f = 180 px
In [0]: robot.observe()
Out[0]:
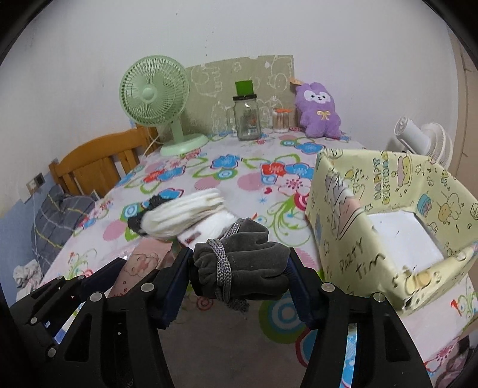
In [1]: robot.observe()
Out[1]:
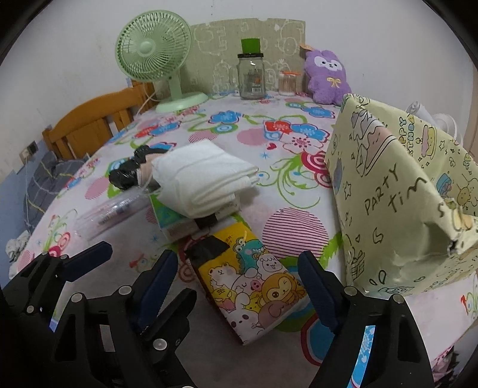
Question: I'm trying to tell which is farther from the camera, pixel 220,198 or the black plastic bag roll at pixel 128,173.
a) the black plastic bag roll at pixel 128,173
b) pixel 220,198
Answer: a

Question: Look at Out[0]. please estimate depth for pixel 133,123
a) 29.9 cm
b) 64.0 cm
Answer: b

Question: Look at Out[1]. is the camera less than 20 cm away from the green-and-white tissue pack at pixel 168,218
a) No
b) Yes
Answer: b

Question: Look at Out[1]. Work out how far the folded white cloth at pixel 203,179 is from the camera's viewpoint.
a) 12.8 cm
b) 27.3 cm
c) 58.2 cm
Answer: a

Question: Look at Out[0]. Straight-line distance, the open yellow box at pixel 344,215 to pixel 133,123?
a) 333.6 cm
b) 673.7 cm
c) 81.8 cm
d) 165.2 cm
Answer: c

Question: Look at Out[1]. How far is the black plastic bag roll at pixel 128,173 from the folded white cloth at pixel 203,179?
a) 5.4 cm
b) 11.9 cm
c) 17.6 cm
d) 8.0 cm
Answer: b

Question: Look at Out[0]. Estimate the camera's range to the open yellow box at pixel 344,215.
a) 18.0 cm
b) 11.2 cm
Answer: b

